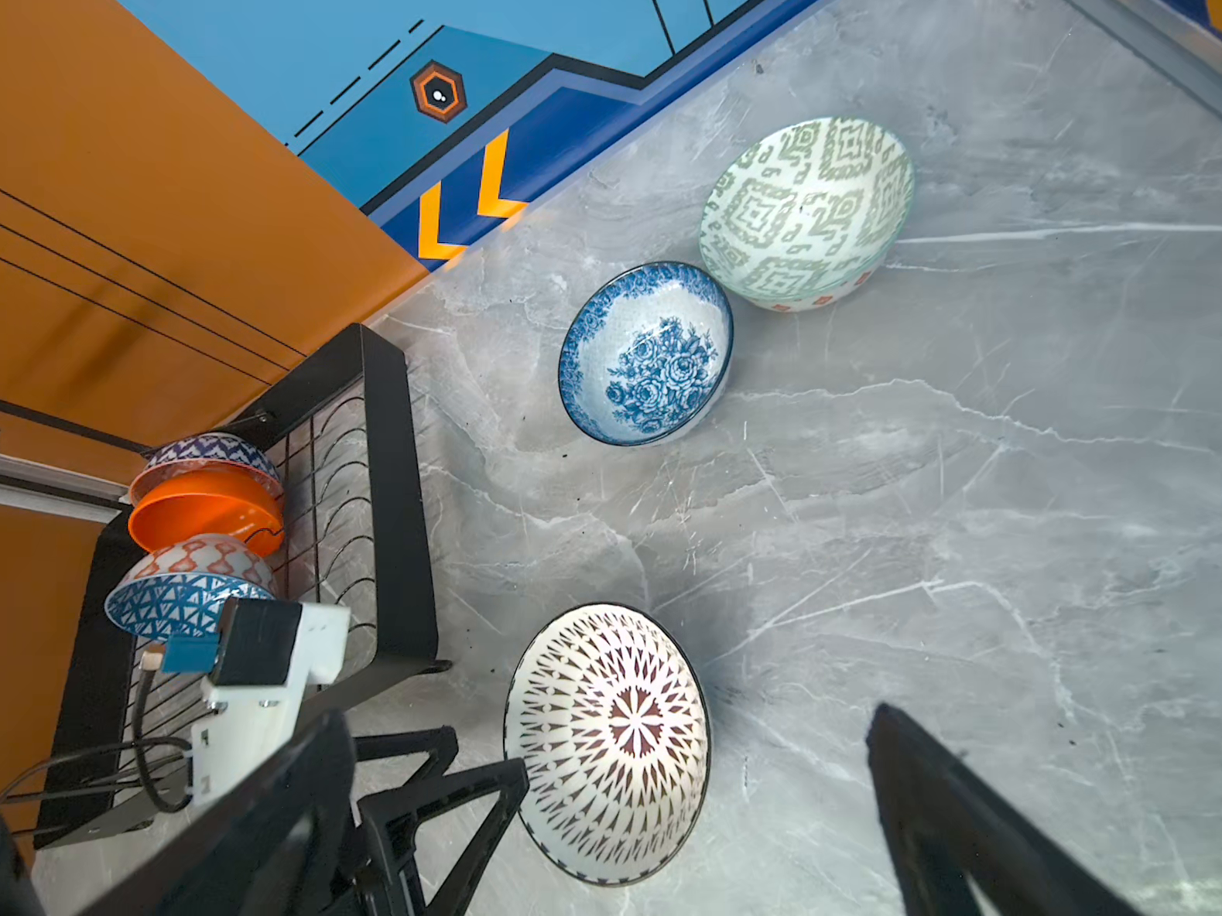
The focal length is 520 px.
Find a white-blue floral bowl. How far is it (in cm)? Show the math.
Pixel: (649, 340)
Edge pixels: (577, 314), (716, 393)
Apparent span = sqrt((716 - 577)**2 + (393 - 314)**2) = 160 px
True span ~ 10.7 cm
Distance = focal length * true span / apparent span = 520 * 10.7 / 160 = 34.8 cm
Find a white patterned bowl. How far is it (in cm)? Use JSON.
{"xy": [809, 202], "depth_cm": 34.9}
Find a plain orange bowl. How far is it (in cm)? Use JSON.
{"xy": [200, 501], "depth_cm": 45.3}
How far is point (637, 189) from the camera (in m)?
0.454
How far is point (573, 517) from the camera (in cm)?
37.4
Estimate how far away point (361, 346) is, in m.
0.441
